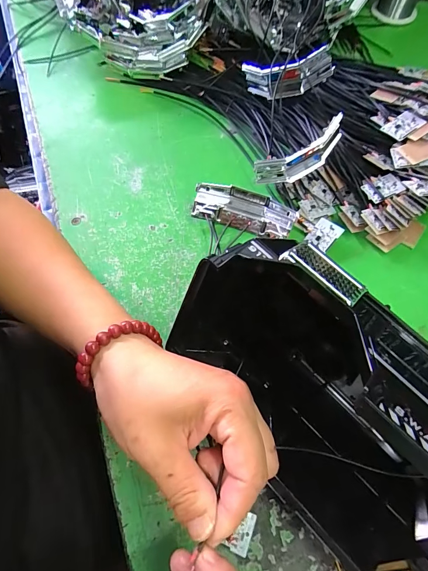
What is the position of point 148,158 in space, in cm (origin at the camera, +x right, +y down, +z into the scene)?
(-7.3, -14.2, 36.7)

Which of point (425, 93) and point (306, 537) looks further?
point (425, 93)

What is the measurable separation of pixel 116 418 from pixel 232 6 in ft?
1.488

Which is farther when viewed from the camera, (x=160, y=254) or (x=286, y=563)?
(x=160, y=254)

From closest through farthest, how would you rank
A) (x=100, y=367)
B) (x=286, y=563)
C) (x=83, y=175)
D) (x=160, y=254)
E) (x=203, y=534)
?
(x=203, y=534)
(x=100, y=367)
(x=286, y=563)
(x=160, y=254)
(x=83, y=175)

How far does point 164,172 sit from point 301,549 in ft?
1.147

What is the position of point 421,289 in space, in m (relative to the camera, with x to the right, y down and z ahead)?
(0.193, 0.004, 0.305)

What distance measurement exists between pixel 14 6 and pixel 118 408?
0.638m

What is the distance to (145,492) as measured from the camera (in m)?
0.236

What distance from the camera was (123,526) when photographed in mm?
228

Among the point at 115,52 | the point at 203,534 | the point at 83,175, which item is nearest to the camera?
the point at 203,534

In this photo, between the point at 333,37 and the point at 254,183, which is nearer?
the point at 254,183

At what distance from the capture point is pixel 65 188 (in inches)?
13.81

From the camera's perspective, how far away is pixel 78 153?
372 millimetres

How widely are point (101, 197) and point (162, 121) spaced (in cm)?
12.3

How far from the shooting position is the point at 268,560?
0.726 feet

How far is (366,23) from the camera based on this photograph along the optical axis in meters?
0.458

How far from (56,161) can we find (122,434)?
0.321 m

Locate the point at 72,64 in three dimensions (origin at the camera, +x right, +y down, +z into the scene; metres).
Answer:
(-0.192, -0.300, 0.445)

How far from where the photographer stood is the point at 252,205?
1.062 ft

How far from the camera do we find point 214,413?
0.168 meters

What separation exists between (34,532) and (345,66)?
1.736ft

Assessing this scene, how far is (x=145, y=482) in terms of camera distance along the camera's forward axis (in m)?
0.238
